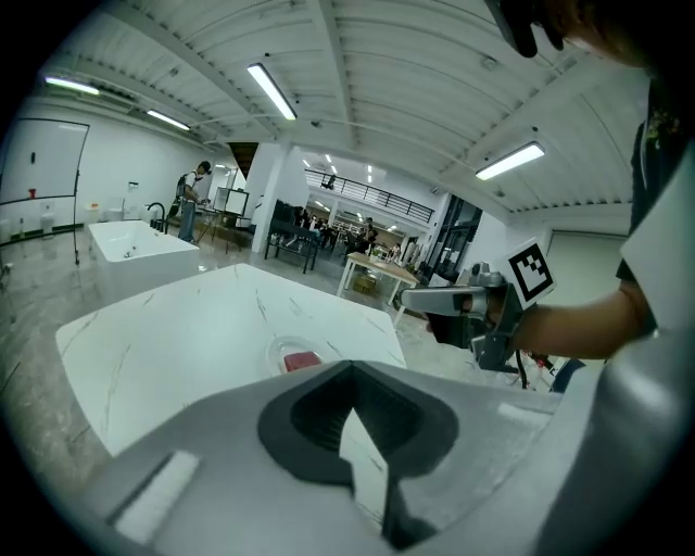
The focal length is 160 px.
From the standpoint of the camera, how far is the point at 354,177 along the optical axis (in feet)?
14.885

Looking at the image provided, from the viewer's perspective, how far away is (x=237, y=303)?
1.349 ft

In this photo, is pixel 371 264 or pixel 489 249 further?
pixel 489 249

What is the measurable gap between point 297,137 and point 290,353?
4332 millimetres

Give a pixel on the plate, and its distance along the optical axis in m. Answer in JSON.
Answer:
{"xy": [274, 351], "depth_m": 0.296}

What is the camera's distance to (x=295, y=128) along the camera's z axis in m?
2.761

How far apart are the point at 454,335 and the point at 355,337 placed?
310mm

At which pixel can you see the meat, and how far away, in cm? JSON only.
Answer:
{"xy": [302, 359], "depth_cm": 27.9}

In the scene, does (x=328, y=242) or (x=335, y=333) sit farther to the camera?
(x=328, y=242)

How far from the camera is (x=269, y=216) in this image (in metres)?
3.567

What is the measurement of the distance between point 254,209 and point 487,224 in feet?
21.061

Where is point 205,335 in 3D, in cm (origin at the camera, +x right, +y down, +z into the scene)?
(-29.3, 11.9, 26.2)

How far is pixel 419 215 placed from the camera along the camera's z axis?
4.870 meters

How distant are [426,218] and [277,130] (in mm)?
4884

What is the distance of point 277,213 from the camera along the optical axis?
393.2 centimetres

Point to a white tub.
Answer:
(131, 244)

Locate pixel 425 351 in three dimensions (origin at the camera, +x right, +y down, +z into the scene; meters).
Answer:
(0.993, 0.968, 1.917)

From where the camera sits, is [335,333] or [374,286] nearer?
[335,333]

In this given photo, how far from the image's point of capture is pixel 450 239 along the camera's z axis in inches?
203.83

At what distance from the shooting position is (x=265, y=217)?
11.321 feet
